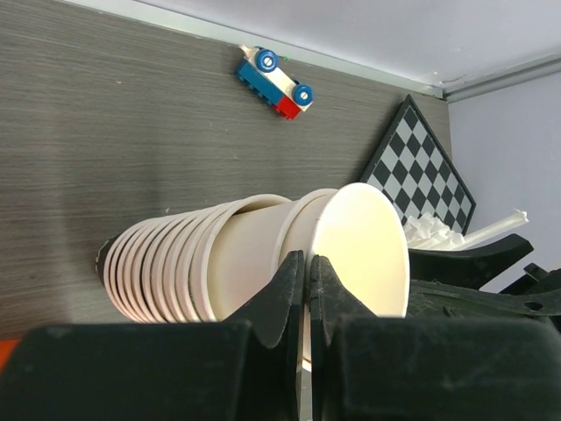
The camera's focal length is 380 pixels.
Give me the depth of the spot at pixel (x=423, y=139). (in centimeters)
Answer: 71 cm
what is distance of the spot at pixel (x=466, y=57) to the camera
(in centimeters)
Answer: 66 cm
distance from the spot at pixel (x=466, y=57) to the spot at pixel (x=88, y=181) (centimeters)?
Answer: 64 cm
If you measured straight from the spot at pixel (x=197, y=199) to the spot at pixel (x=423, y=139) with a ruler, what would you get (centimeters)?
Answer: 47 cm
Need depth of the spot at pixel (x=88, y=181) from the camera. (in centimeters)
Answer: 40 cm
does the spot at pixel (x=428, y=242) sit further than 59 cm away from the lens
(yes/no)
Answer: No
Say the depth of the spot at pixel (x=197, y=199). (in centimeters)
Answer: 46 cm
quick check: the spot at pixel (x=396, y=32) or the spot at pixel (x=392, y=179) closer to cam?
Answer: The spot at pixel (x=396, y=32)
